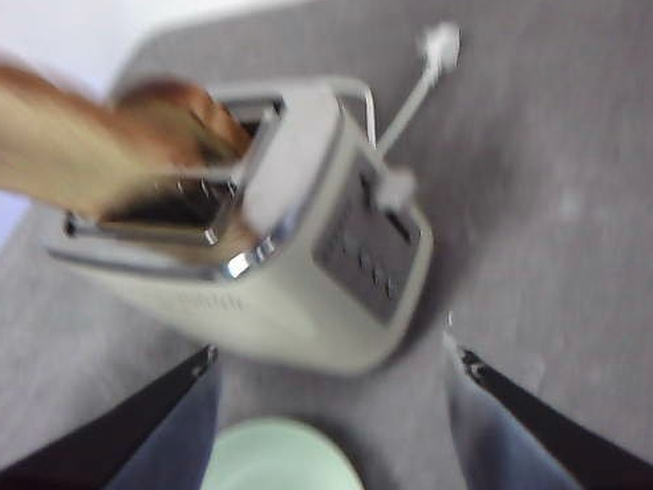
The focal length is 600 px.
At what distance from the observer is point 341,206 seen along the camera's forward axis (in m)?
0.362

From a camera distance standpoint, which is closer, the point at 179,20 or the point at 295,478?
the point at 295,478

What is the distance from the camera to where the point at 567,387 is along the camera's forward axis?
1.261 ft

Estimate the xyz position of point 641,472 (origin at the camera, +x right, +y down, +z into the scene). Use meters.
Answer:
(0.043, 0.031, 0.081)

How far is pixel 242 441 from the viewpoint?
18.31 inches

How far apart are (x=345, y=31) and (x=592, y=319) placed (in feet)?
1.574

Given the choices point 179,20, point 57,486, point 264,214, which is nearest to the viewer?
point 57,486

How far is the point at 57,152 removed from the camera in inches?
10.50

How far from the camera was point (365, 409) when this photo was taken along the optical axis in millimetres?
445

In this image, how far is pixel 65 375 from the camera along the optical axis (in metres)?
0.651

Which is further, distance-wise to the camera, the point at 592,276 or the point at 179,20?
the point at 179,20

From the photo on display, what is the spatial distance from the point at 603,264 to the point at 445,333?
120mm

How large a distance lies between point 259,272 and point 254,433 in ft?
0.604

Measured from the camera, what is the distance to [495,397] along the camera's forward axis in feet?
0.338

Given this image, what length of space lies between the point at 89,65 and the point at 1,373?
71.3 cm

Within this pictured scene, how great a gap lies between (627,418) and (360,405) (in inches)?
7.11

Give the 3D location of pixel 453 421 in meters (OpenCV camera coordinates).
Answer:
(0.026, 0.037, 0.125)

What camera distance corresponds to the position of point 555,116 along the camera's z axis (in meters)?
0.500

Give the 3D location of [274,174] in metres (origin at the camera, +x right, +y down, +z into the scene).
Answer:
(-0.031, -0.042, 0.355)

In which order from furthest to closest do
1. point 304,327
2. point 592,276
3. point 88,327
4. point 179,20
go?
point 179,20, point 88,327, point 592,276, point 304,327

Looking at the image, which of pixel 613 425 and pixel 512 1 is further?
pixel 512 1

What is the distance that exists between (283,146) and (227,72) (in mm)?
501

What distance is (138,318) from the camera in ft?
2.108
